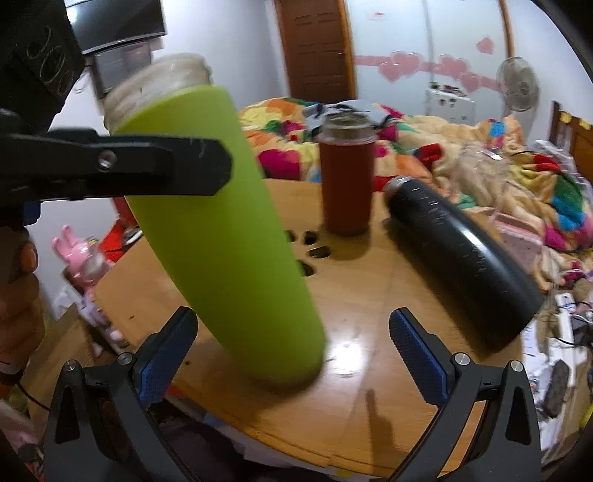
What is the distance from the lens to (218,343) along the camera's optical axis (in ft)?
0.578

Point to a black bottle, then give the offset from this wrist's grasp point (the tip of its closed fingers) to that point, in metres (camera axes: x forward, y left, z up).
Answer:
(460, 267), offset (0.023, -0.140, 0.019)

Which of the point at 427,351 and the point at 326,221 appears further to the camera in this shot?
the point at 326,221

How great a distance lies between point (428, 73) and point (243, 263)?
2.269 metres

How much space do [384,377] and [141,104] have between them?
203 millimetres

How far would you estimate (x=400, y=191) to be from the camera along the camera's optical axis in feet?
0.722

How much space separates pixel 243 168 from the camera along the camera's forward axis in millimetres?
79

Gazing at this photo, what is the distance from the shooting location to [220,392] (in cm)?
14.3

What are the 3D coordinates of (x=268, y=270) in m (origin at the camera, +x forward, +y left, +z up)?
(0.096, 0.010, -0.010)

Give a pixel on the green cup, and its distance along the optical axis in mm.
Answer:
[219, 230], 78 mm

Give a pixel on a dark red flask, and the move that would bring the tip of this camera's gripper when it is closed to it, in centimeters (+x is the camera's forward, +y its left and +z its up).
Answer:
[347, 185], offset (8.3, -5.3, 9.5)

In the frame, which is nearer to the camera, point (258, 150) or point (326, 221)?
point (326, 221)

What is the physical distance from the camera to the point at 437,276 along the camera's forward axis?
192mm

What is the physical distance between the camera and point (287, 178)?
554mm

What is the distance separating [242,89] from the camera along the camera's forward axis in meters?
1.840

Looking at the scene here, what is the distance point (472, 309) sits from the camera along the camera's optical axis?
14.4 cm

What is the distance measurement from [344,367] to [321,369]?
1.7 cm

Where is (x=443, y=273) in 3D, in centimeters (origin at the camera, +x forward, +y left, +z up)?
(17.4, -13.9, -2.5)

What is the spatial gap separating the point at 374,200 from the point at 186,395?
322mm

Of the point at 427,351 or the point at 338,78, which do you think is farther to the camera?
the point at 338,78

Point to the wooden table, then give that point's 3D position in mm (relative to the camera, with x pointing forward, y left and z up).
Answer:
(371,297), at (193, -71, -46)
